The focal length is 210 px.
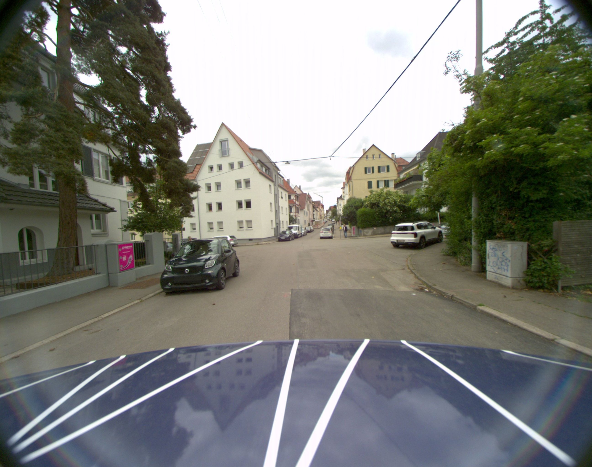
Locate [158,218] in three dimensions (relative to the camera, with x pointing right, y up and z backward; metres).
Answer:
(-8.57, 1.09, -12.85)

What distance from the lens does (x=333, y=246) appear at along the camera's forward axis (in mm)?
17871

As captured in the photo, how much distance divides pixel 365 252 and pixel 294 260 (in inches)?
193

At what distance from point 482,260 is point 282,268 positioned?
7279mm

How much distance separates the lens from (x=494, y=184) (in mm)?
4962

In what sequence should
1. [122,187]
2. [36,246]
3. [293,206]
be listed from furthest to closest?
[293,206] > [122,187] > [36,246]

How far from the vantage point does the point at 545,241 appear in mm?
4711

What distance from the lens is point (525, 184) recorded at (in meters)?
4.81

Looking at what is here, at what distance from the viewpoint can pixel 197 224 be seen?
30.8m

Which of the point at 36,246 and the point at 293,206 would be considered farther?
the point at 293,206

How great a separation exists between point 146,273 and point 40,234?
213 inches

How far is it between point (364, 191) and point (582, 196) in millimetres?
42541

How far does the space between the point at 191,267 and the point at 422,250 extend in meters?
12.6

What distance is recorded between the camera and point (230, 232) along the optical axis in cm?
2948

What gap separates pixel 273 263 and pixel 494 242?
9.08 meters

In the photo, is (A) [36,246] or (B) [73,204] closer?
(B) [73,204]

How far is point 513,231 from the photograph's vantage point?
5.16 metres

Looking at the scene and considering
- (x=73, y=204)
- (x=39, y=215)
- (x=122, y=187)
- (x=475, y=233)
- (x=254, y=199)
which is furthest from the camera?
(x=254, y=199)

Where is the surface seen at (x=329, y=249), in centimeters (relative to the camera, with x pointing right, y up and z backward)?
(248, -106, -1607)

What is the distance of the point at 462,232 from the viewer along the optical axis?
7285 millimetres

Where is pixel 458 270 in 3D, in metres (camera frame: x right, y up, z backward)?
(5.83, -1.23, -7.48)

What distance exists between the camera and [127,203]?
49.1 feet
